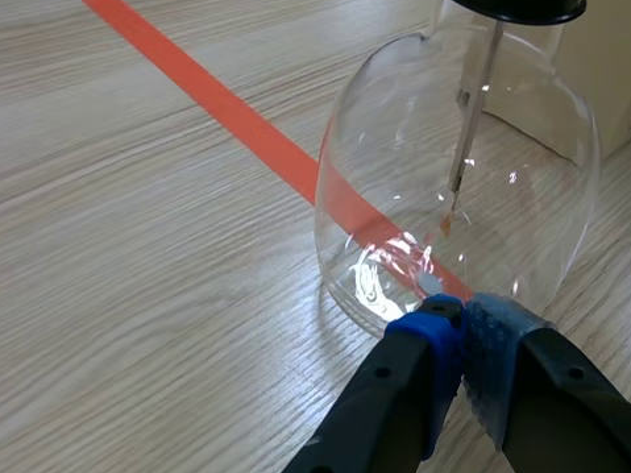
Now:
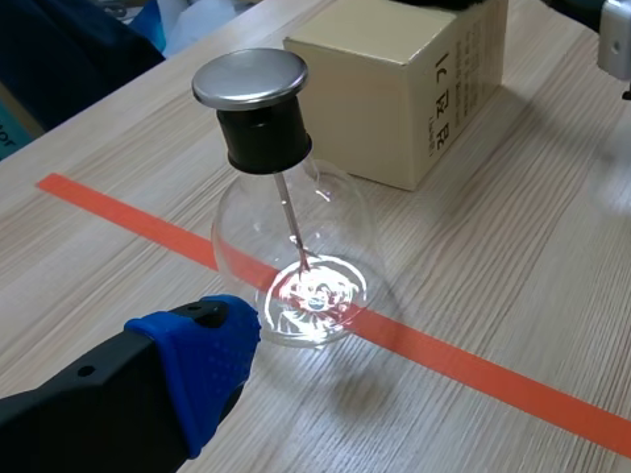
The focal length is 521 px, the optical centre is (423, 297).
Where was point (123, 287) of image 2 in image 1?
[152, 166]
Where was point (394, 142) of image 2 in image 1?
[602, 90]
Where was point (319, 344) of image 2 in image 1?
hidden
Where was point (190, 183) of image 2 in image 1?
[286, 62]
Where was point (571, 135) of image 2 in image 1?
out of view
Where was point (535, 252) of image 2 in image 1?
out of view
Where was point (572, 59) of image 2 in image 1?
out of view
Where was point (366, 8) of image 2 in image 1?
out of view
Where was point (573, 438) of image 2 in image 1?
out of view
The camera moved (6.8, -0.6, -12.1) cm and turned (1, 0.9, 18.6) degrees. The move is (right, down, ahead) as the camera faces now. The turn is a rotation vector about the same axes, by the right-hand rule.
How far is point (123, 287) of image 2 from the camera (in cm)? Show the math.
Same point in image 1: (152, 166)
Lens distortion: small
With the camera's turn undone = (152, 166) rotated by (-1, -0.9, -18.6) degrees = (116, 269)
Disparity in y = 269 - 287 = -18 px
Pixels from centre = 269 - 297 = -28 px
Depth = (focal length · move down - pixels from centre · move ahead) / disparity = (521 · (-0.6) - (-28) · (-12.1)) / (-18) = (-312.6 - 338.8) / (-18) = -651.4 / (-18) = 36.2 cm
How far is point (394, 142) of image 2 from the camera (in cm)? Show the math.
Same point in image 1: (602, 90)
Lens distortion: small
With the camera's turn undone = (602, 90) rotated by (-1, -0.9, -18.6) degrees = (519, 57)
Disparity in x = 519 - 394 = 125 px
Pixels from centre = 519 - 423 = 96 px
Depth = (focal length · move right - pixels from centre · move ahead) / disparity = (521 · 6.8 - 96 · (-12.1)) / 125 = (3542.8 - (-1161.6)) / 125 = 4704.4 / 125 = 37.6 cm
